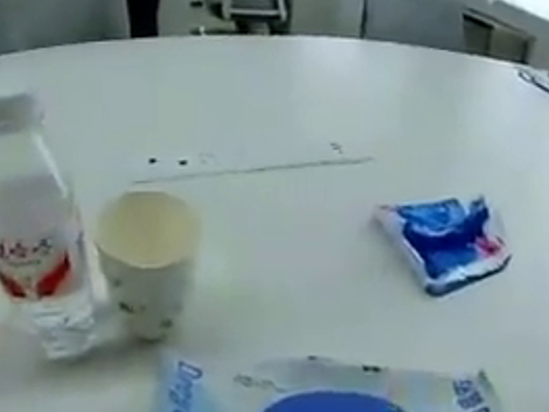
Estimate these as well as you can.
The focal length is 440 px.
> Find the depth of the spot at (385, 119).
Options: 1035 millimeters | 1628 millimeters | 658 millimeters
658 millimeters
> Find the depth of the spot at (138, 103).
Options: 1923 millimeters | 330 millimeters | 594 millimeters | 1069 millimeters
594 millimeters
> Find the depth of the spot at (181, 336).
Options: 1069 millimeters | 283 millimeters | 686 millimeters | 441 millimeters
283 millimeters
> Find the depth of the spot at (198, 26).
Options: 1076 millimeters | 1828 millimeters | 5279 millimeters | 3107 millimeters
3107 millimeters
